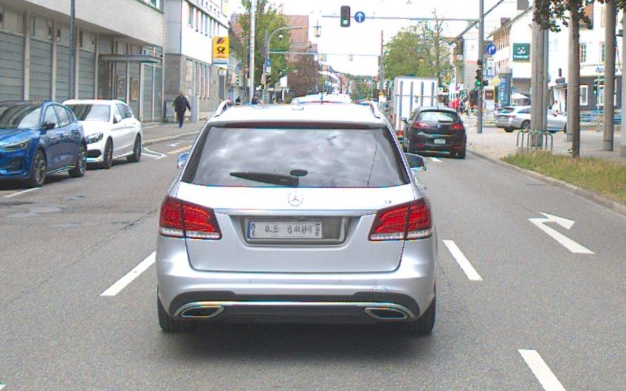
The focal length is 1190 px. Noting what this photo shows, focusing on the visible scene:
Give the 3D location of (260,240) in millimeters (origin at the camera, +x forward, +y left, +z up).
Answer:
(6802, 297, -240)

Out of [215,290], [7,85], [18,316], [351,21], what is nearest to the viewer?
[215,290]

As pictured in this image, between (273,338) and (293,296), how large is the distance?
0.53m

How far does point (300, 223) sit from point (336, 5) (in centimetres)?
5393

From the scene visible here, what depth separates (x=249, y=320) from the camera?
7033mm

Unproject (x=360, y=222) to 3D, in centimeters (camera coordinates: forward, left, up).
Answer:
(699, -28, -15)

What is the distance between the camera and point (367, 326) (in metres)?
7.14

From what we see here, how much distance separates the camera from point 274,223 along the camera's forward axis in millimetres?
7022

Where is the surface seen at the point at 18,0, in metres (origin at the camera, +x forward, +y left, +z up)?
(31.91, 7.91, 4.98)

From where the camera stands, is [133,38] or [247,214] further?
[133,38]

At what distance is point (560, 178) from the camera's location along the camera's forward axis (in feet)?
79.2

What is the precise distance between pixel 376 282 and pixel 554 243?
7175 millimetres

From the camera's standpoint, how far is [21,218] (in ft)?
51.2

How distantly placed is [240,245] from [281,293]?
38 centimetres

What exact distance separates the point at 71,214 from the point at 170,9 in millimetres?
48406

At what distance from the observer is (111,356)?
23.8ft

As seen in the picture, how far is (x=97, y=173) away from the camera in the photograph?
2450 centimetres

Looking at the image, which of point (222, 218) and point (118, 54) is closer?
point (222, 218)

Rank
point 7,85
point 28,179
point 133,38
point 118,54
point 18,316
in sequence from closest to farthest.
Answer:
point 18,316 → point 28,179 → point 7,85 → point 118,54 → point 133,38

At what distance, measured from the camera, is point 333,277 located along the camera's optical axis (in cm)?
691

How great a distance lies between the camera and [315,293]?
684cm

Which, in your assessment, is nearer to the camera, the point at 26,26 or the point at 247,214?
the point at 247,214

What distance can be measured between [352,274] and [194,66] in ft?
205
